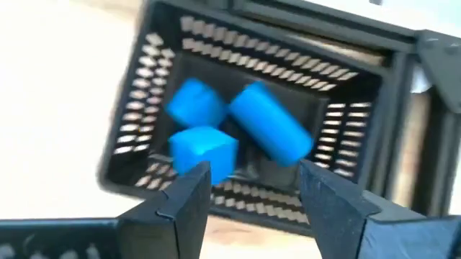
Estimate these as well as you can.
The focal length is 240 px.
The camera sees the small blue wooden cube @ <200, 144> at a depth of 13.0 cm.
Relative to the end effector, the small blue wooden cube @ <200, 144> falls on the left.
